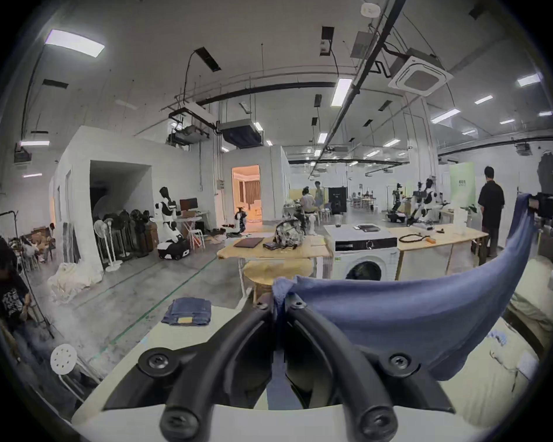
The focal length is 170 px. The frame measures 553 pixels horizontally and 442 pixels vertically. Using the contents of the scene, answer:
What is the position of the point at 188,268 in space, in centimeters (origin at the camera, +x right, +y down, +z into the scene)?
(-162.0, 87.1, 272.9)

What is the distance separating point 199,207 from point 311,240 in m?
5.22

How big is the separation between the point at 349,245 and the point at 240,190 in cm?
602.1

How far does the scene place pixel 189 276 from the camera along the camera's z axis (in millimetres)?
2383

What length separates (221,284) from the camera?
2.19 metres

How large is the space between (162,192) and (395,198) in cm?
742.3

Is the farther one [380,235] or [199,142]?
[199,142]

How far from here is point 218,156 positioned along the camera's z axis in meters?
5.72

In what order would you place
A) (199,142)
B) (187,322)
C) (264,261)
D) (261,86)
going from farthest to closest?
(199,142), (261,86), (264,261), (187,322)

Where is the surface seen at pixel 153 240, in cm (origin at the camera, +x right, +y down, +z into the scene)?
(-333.5, 54.3, 371.3)

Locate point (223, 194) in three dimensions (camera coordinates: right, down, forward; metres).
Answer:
(-2.067, -1.026, 6.234)

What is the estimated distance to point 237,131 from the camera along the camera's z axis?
15.048 feet

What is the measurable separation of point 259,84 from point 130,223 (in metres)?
5.75

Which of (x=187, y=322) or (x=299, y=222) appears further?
(x=299, y=222)

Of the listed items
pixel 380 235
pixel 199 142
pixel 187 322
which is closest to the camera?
pixel 187 322

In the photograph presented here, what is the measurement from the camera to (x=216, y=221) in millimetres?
5746

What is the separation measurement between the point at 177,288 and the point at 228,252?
1.32m

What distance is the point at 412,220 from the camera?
4.04m

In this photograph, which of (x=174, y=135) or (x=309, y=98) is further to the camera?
(x=309, y=98)

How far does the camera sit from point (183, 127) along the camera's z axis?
4285 mm

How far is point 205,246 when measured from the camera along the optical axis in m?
4.06

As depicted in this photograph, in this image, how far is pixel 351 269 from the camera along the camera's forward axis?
1.26 meters

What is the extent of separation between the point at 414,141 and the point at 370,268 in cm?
645.3
